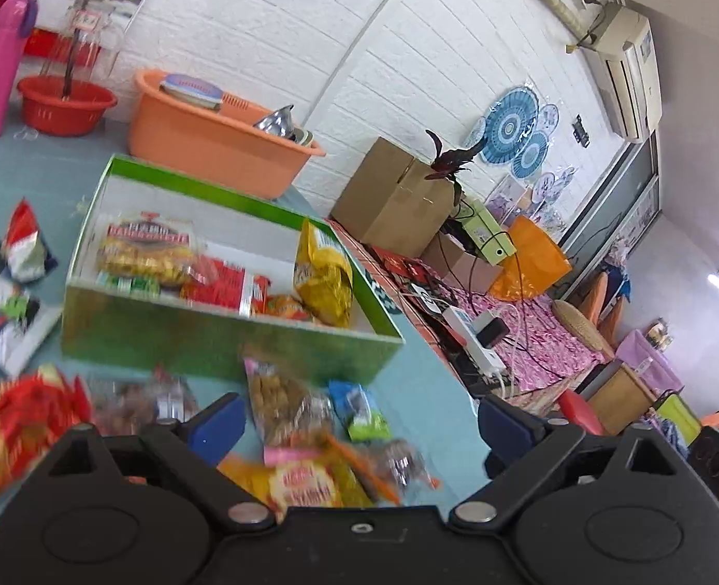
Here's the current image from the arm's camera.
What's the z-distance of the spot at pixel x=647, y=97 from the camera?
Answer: 115.7 cm.
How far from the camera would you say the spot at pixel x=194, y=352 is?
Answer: 25.1 cm.
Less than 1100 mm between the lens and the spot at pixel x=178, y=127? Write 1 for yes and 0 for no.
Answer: 1
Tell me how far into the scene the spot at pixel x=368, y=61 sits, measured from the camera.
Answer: 77.2 cm.
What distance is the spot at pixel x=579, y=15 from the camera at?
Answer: 90.3 cm.
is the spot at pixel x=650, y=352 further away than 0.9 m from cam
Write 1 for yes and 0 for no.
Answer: 1
